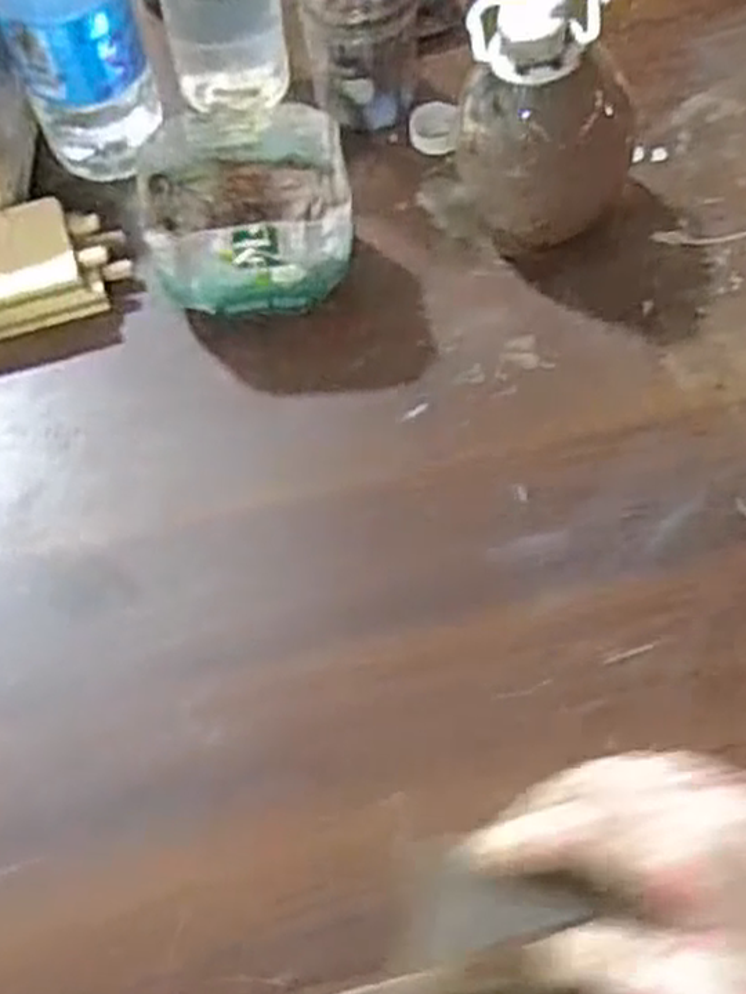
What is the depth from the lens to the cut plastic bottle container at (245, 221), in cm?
51.1
